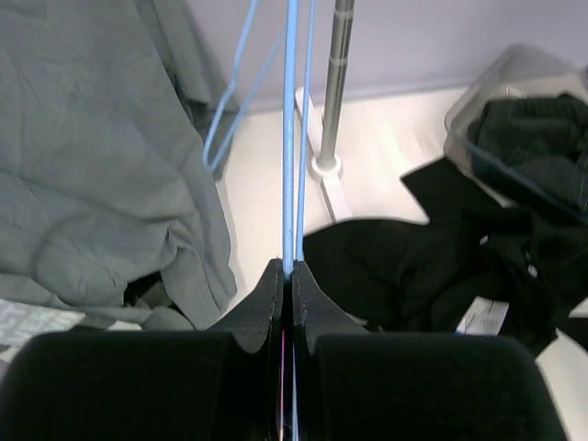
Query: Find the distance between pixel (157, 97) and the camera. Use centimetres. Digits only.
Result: 46.7
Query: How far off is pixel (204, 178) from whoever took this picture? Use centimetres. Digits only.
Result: 55.9
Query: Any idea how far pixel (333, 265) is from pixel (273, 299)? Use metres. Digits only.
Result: 0.469
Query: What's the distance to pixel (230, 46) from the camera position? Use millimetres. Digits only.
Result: 602
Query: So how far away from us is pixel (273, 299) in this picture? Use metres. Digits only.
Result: 0.098
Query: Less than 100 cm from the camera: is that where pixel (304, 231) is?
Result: Yep.
